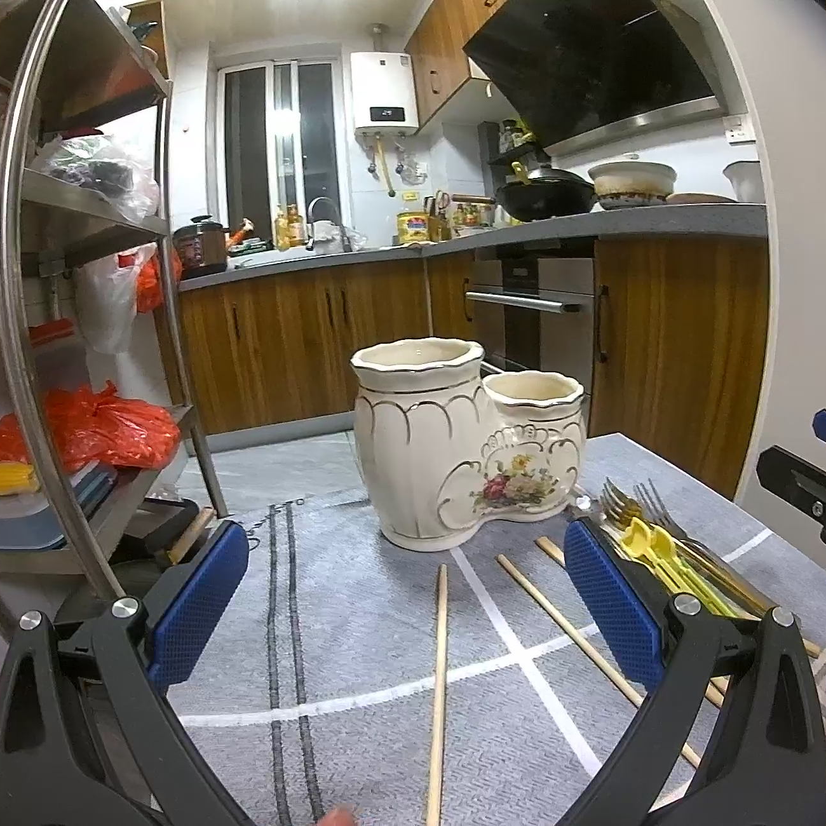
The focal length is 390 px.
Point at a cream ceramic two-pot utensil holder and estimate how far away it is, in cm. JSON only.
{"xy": [457, 453], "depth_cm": 22.8}
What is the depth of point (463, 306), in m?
1.34
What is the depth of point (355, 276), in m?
1.57
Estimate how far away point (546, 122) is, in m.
1.15
